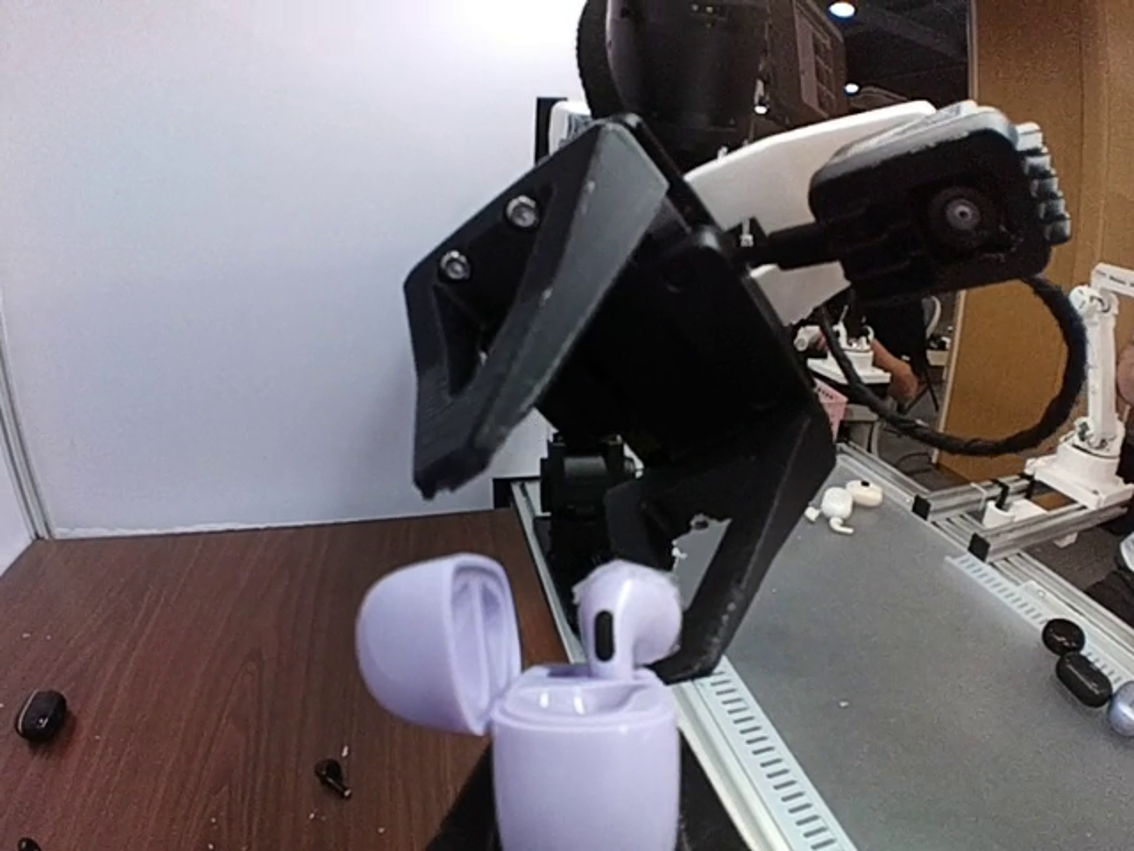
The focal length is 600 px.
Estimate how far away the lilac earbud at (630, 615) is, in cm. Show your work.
True size ≈ 1.6 cm
Edges: (622, 563), (639, 666)
Size in the image = √((639 - 622)² + (666 - 563)²) = 104 px
Distance = focal length × true size / size in the image = 600 × 1.6 / 104 = 9.2 cm
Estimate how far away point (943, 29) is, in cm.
299.1
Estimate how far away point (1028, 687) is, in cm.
39.7
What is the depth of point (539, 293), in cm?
9.3
